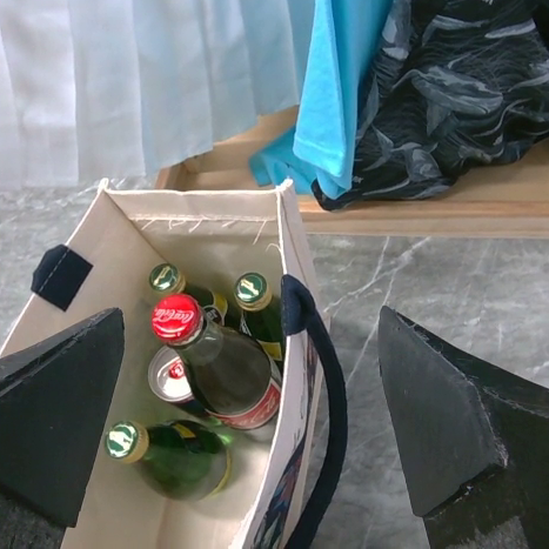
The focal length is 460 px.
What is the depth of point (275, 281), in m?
0.366
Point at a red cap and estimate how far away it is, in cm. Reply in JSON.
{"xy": [178, 314], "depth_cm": 24.3}
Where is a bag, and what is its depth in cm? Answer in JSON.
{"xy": [220, 236], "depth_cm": 35.2}
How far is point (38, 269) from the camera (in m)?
0.308
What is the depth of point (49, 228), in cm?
68.2
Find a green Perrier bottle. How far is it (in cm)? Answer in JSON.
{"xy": [180, 457], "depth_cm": 36.6}
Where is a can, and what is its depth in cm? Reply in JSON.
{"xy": [167, 379], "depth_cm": 38.8}
